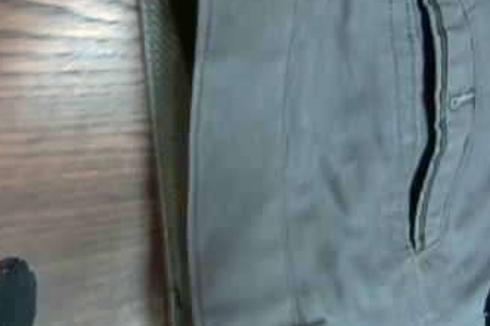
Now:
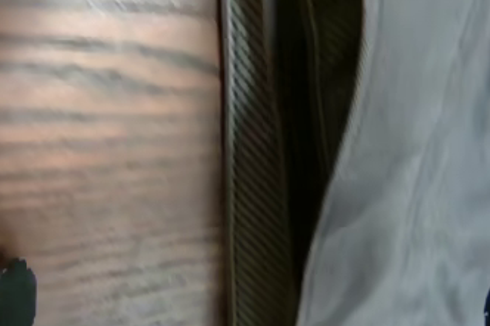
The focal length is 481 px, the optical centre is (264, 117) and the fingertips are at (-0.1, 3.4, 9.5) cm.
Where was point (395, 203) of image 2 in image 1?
[267, 99]
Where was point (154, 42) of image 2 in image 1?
out of view
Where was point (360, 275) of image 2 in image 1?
[243, 157]
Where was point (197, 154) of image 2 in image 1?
[125, 68]
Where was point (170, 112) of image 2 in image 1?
[105, 36]
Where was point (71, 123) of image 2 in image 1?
[28, 40]
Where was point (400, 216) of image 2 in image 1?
[275, 110]
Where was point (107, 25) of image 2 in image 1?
out of view
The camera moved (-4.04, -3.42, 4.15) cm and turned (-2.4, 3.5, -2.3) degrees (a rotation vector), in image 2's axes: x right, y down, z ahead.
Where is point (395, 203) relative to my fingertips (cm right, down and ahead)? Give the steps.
Match in image 1: (267, 99)
Lens distortion: small
Corrected for the turn = (267, 99) rotated by (2.4, -3.5, 2.3) degrees = (239, 78)
Shift in x = 239 − 395 = -156 px
Pixels from centre = 239 − 264 = -25 px
Depth = (focal length × move right − pixels from centre × move ahead) ÷ shift = (481 × (-4.04) − (-25) × 4.15) ÷ (-156) = (-1943.24 − (-103.75)) ÷ (-156) = -1839.49 ÷ (-156) = 11.8 cm
Right of the camera = (x − centre x) × depth ÷ focal length = (395 − 264) × 11.8 ÷ 481 = 3.2 cm
Down from the camera = (y − centre y) × depth ÷ focal length = (203 − 117) × 11.8 ÷ 481 = 2.1 cm
Offset = (right, down, depth) − fingertips = (3.2, 2.1, 11.8) − (-0.1, 3.4, 9.5) = (3.3, -1.3, 2.3) cm
Is that point where the fingertips would close? no
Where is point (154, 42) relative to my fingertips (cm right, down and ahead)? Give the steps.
Match in image 1: out of view, so can't triangulate
Estimated depth ≈ 10.7 cm
Right of the camera = (x − centre x) × depth ÷ focal length = (154 − 264) × 10.7 ÷ 481 = -2.4 cm
Down from the camera = (y − centre y) × depth ÷ focal length = (42 − 117) × 10.7 ÷ 481 = -1.7 cm
Offset = (right, down, depth) − fingertips = (-2.4, -1.7, 10.7) − (-0.1, 3.4, 9.5) = (-2.3, -5.1, 1.2) cm
Is that point where the fingertips would close? no
